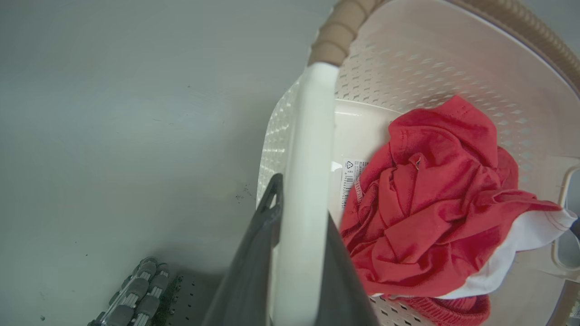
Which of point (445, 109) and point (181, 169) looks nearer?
point (445, 109)

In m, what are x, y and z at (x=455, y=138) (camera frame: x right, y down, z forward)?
(0.146, -0.031, 0.192)

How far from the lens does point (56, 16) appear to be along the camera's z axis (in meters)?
0.25

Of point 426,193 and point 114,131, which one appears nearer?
point 426,193

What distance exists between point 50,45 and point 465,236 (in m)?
0.50

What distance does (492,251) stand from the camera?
0.16m

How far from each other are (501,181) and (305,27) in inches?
13.05

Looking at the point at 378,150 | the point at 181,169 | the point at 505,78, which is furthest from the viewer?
the point at 181,169

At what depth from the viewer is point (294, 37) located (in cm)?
34.5

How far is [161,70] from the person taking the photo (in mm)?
297

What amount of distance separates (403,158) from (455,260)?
0.10 m

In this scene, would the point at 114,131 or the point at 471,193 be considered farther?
the point at 114,131

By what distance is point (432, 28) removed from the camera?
13.2 centimetres

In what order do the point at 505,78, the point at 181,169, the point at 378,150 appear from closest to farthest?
the point at 505,78
the point at 378,150
the point at 181,169

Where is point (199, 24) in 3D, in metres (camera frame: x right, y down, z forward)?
(-0.131, -0.214, 0.308)

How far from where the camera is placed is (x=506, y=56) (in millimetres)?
140

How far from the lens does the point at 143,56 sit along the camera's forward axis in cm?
28.8

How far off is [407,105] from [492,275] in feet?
0.54

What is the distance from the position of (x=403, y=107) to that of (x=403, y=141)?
1.51 inches

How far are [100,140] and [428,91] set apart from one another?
1.328 ft

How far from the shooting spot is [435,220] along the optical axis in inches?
6.74

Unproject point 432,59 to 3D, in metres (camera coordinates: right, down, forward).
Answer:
(0.104, -0.084, 0.159)

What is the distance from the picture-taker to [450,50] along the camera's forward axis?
0.15 m
